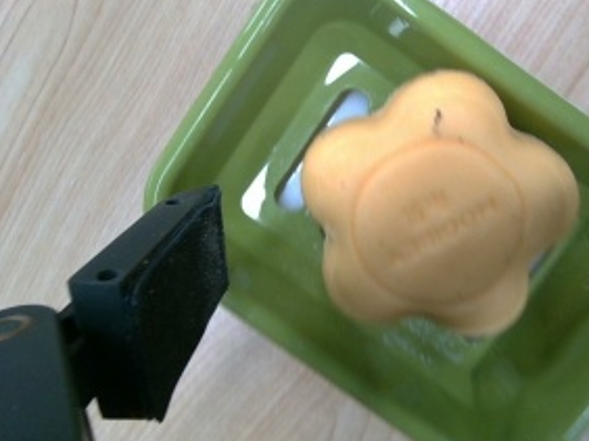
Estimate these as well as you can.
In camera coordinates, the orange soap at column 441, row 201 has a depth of 10.0 centimetres.
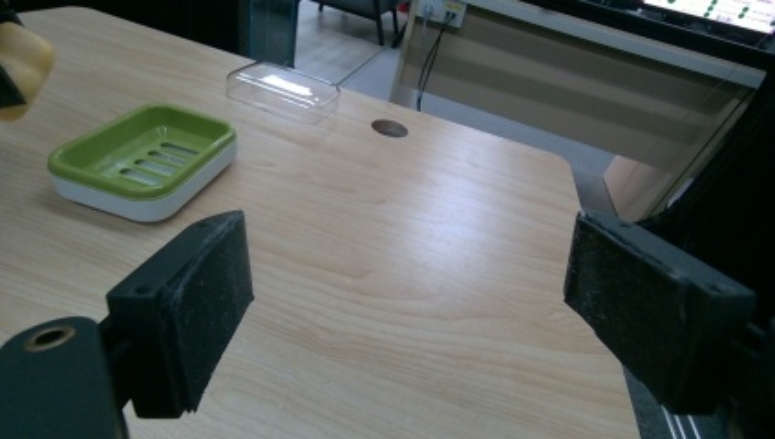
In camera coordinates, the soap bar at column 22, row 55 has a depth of 26.3 centimetres.
